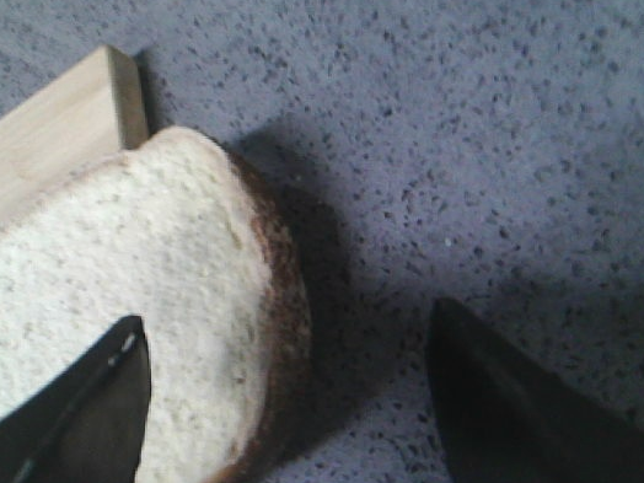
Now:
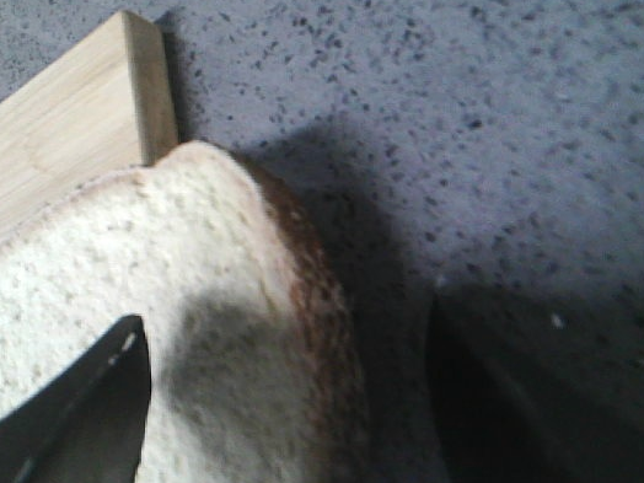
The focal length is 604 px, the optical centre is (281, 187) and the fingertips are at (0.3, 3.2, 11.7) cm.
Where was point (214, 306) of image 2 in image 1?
[189, 246]
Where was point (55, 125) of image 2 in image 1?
[41, 141]
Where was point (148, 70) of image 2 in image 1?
[126, 91]
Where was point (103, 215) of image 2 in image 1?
[93, 193]
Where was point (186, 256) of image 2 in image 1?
[166, 212]
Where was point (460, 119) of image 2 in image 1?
[377, 110]
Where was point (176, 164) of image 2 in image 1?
[157, 144]
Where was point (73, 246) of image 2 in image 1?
[65, 221]
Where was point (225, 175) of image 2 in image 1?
[198, 147]
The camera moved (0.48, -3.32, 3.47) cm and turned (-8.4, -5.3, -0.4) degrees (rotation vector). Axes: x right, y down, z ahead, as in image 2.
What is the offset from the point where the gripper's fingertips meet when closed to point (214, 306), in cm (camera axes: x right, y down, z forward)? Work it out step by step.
In image 1: (189, 246)
Lens distortion: small
With the camera's turn undone = (189, 246) rotated by (8.4, 5.3, 0.4) degrees = (246, 157)
Disparity in y = 157 - 306 = -149 px
Pixels from centre = 157 - 187 = -30 px
Depth = (focal length * move down - pixels from centre * move ahead) / disparity = (604 * (-3.32) - (-30) * 3.47) / (-149) = (-2005.28 - (-104.1)) / (-149) = -1901.18 / (-149) = 12.8 cm
Right of the camera = (x - centre x) * depth / focal length = (214 - 281) * 12.8 / 604 = -1.4 cm
Down from the camera = (y - centre y) * depth / focal length = (306 - 187) * 12.8 / 604 = 2.5 cm
Offset = (right, down, depth) - fingertips = (-1.4, 2.5, 12.8) - (0.3, 3.2, 11.7) = (-1.7, -0.7, 1.1) cm
If I closed now, would that point be between the fingertips? maybe
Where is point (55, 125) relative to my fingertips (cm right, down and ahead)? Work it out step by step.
In image 1: (41, 141)
Lens distortion: small
With the camera's turn undone = (41, 141) rotated by (8.4, 5.3, 0.4) degrees = (100, 52)
Disparity in y = 52 - 125 = -73 px
Pixels from centre = 52 - 187 = -135 px
Depth = (focal length * move down - pixels from centre * move ahead) / disparity = (604 * (-3.32) - (-135) * 3.47) / (-73) = (-2005.28 - (-468.45)) / (-73) = -1536.83 / (-73) = 21.1 cm
Right of the camera = (x - centre x) * depth / focal length = (55 - 281) * 21.1 / 604 = -7.9 cm
Down from the camera = (y - centre y) * depth / focal length = (125 - 187) * 21.1 / 604 = -2.2 cm
Offset = (right, down, depth) - fingertips = (-7.9, -2.2, 21.1) - (0.3, 3.2, 11.7) = (-8.2, -5.4, 9.4) cm
If I closed now, would that point be between the fingertips? no
